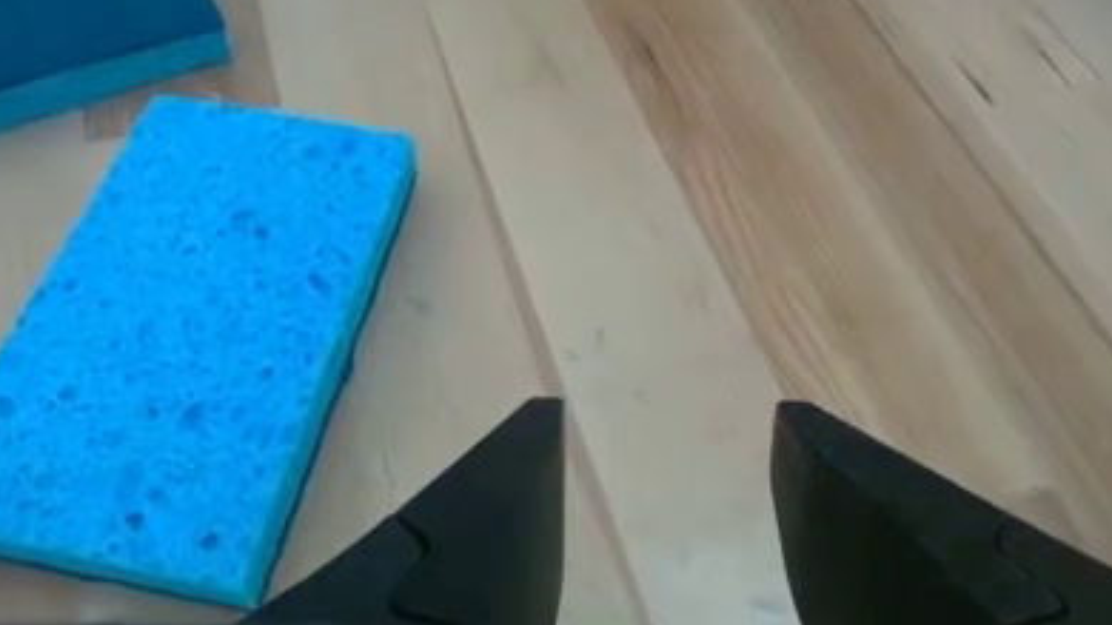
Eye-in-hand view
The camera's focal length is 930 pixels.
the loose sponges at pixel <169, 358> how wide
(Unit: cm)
6.7 centimeters
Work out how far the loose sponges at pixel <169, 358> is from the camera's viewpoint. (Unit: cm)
18.1 centimeters
